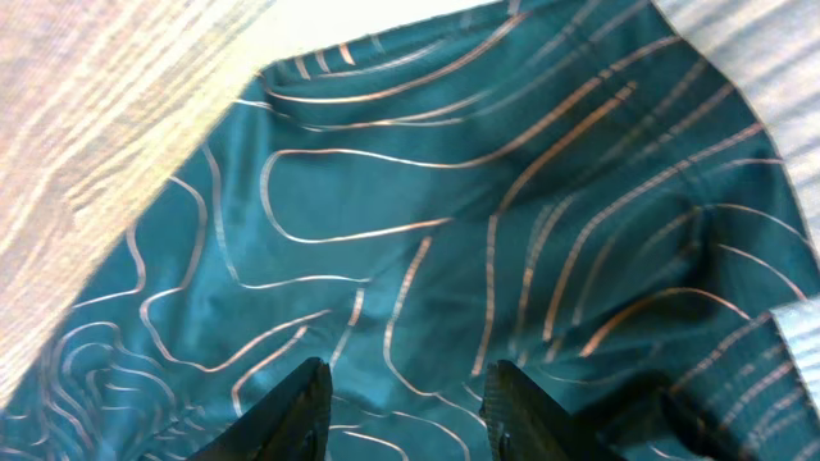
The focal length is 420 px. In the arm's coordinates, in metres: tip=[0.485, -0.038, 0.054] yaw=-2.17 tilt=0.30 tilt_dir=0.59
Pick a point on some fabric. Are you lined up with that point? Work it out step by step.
Fabric: pixel (482, 190)
Spot straight below the gripper: (451, 279)
Offset right in the picture ≈ 0.009 m
Offset up in the picture ≈ 0.033 m
Picture right, in the arm's axes = (cos(yaw), sin(yaw)) = (cos(-2.17), sin(-2.17)) = (-0.564, -0.826)
Picture up, in the arm's axes = (-sin(yaw), cos(yaw)) = (0.826, -0.564)
Move = offset right × picture right + offset up × picture up = 0.009 × (-0.564, -0.826) + 0.033 × (0.826, -0.564) = (0.022, -0.026) m
Target = tip + move = (0.485, -0.038) + (0.022, -0.026) = (0.507, -0.064) m
Distance to move = √(0.022² + (-0.026)²) = 0.034 m
Lined up (within 0.02 m)? 0.034 ≥ 0.02, so no
